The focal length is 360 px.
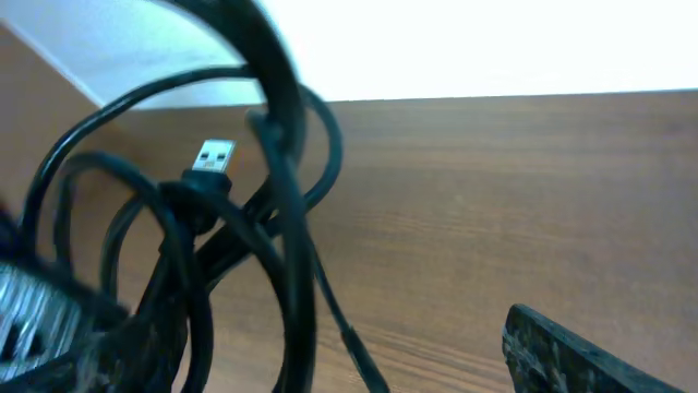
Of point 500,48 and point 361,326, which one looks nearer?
point 361,326

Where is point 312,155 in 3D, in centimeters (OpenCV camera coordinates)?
(-5.7, -6.7, 60.2)

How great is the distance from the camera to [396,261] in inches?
17.67

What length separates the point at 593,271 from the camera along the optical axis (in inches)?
14.77

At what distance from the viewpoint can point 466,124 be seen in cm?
54.1

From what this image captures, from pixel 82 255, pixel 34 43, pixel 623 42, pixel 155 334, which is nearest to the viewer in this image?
pixel 155 334

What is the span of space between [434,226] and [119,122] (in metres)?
0.826

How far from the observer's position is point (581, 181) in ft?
1.426

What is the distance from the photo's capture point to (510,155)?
48.6 centimetres

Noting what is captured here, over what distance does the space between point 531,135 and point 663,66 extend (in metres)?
0.173

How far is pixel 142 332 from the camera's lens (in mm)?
75

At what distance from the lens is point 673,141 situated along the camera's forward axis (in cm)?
42.9

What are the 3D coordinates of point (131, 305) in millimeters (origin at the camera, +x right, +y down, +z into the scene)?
(-328, 168, 536)

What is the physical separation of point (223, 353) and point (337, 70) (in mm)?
465

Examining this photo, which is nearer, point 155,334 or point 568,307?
point 155,334

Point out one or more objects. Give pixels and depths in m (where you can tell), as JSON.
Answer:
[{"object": "white wall", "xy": [457, 44], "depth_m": 0.503}, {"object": "cables", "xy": [286, 251]}]

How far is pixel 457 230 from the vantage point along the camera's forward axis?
448 millimetres

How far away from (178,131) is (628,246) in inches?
31.64
